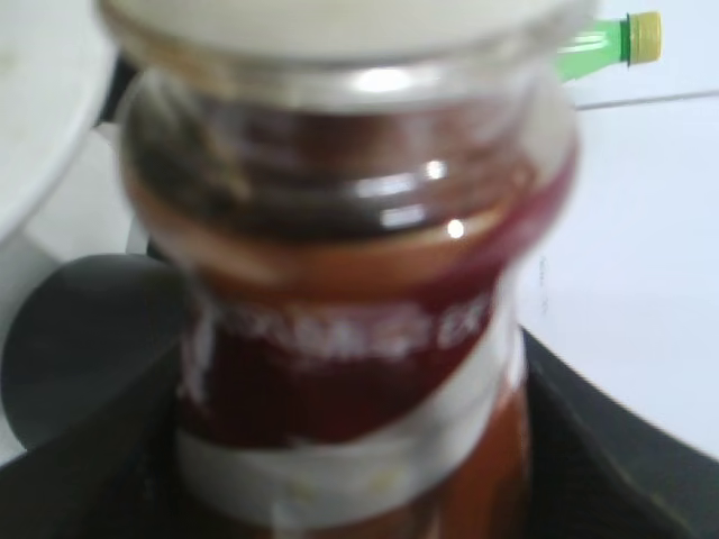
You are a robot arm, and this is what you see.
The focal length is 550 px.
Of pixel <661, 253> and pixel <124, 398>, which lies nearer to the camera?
pixel <124, 398>
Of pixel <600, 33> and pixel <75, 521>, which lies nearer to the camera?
pixel <75, 521>
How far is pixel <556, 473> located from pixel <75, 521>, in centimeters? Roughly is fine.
7
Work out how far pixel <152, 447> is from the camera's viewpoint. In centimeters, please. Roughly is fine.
8
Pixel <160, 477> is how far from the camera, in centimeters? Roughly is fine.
9
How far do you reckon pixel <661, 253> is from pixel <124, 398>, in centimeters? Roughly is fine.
29
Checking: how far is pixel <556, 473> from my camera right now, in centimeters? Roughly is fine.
8
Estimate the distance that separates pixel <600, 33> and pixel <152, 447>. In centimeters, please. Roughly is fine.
24
